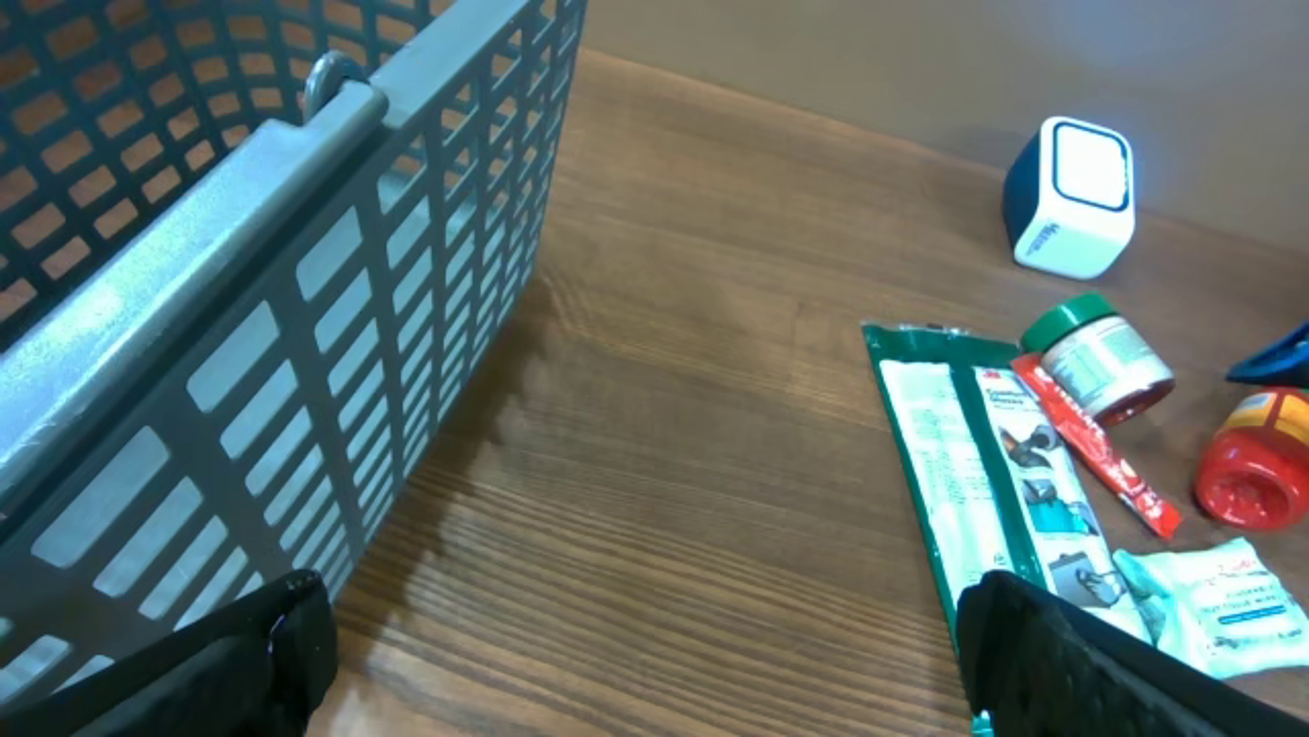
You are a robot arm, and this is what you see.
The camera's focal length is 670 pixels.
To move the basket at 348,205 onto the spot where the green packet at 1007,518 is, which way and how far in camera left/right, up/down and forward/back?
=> 30.4 cm to the right; 13.7 cm down; 25.6 cm forward
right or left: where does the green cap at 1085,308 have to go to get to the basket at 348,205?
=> Left
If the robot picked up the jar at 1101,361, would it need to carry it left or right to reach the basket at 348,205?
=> Left
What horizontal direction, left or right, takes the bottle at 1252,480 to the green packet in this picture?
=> Left
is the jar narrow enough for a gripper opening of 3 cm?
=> No
